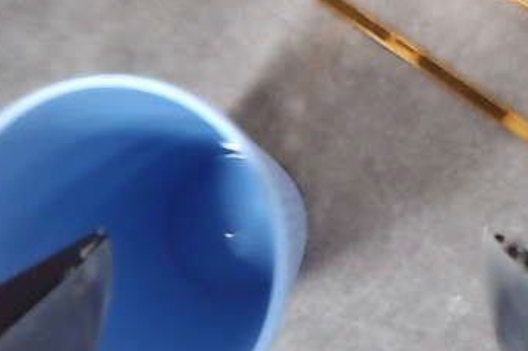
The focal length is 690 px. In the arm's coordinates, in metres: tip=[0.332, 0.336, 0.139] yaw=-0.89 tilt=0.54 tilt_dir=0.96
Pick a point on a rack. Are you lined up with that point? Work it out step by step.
Rack: at (487, 105)
Where the gripper would land: (358, 236)
Error right in the image: about 0.045 m
Error up in the image: about 0.047 m
Image right, in the arm's axes = (cos(yaw), sin(yaw)) = (cos(-0.89), sin(-0.89)) = (0.629, -0.777)
Image up, in the arm's axes = (-sin(yaw), cos(yaw)) = (0.777, 0.629)
Move = error right * image right + error up * image up = 0.045 * (0.629, -0.777) + 0.047 * (0.777, 0.629) = (0.065, -0.005) m
New position = tip + move = (0.332, 0.336) + (0.065, -0.005) = (0.397, 0.331) m
Distance to move = sqrt(0.065^2 + (-0.005)^2) = 0.065 m
Lined up (within 0.02 m)? 0.065 >= 0.02, so no
